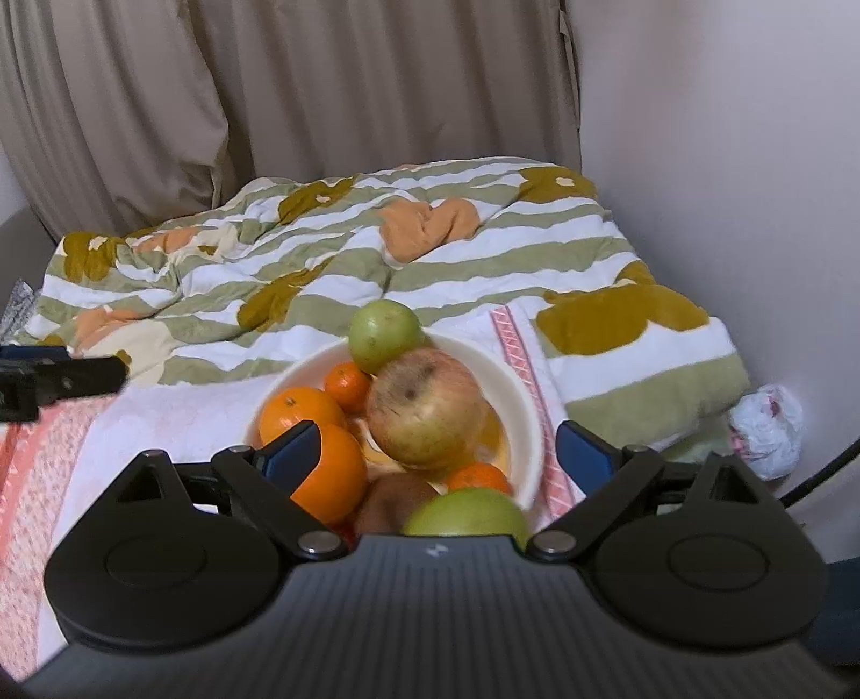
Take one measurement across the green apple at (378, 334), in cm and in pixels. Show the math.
Actual span: about 5.3 cm
Endpoints: (350, 352), (414, 313)
Span in pixels = sqrt((414 - 350)^2 + (352 - 313)^2) = 75 px
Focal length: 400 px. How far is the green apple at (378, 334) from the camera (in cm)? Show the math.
Distance = focal length * actual span / span in pixels = 400 * 5.3 / 75 = 28.3 cm
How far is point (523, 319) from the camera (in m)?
0.351
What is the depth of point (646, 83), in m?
0.678
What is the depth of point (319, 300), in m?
0.649
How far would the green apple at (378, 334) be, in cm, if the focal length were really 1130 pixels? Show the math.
Distance = focal length * actual span / span in pixels = 1130 * 5.3 / 75 = 79.9 cm
